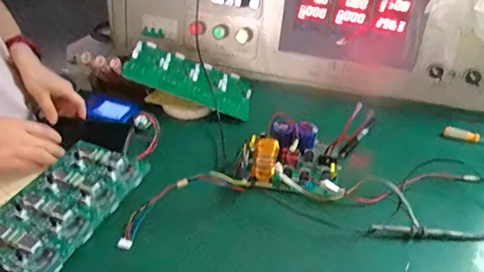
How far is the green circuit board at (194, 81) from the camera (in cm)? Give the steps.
Endpoints: (128, 58), (250, 104)
Actual size ≈ 24.2 cm
Apparent size = √((250 − 128)² + (104 − 58)²) = 130 px
Focal length ≈ 430 px
Depth = focal length × actual size / apparent size = 430 × 24.2 / 130 = 80.0 cm
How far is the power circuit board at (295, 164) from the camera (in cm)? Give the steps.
Endpoints: (234, 170), (344, 192)
Actual size ≈ 17.3 cm
Apparent size = √((344 − 234)² + (192 − 170)²) = 112 px
Depth = focal length × actual size / apparent size = 430 × 17.3 / 112 = 66.4 cm
